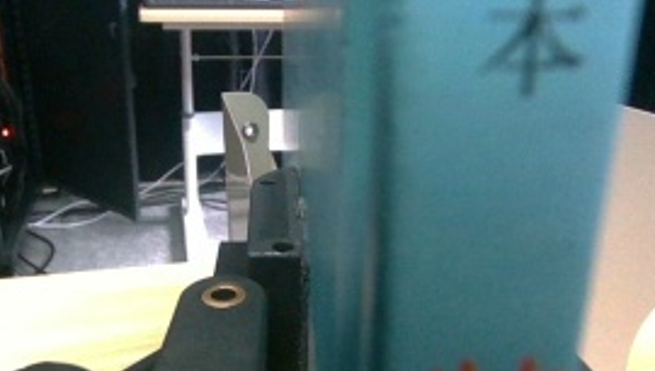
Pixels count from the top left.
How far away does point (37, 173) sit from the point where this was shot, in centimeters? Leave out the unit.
178.0

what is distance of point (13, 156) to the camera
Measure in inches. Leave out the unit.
62.8

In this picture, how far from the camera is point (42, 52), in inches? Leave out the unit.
63.4

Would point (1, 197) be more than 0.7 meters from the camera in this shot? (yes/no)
Yes.

